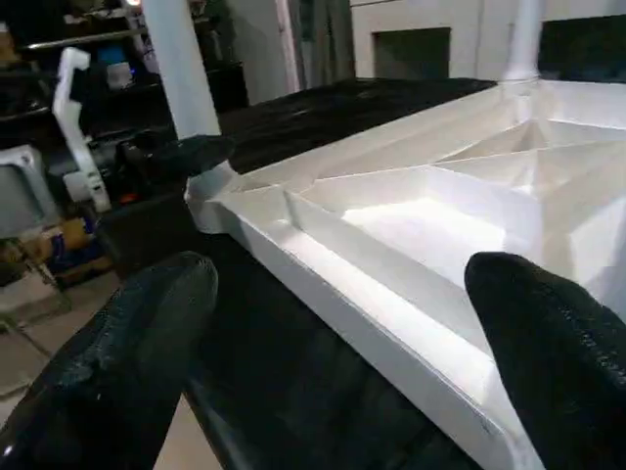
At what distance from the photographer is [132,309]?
0.071m

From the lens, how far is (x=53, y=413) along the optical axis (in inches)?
2.10

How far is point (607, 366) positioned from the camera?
0.060 m

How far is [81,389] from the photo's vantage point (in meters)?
0.057

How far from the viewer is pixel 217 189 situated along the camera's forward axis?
365 mm

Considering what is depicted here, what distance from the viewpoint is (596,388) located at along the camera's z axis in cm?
6.1

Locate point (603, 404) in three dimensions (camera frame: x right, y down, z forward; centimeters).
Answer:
(4.5, 2.6, 6.0)

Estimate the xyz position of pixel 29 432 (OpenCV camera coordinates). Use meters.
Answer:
(-0.038, 0.026, 0.051)

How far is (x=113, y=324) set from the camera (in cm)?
6.8

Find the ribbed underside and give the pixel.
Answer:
(431, 215)

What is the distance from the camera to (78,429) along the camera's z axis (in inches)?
2.17
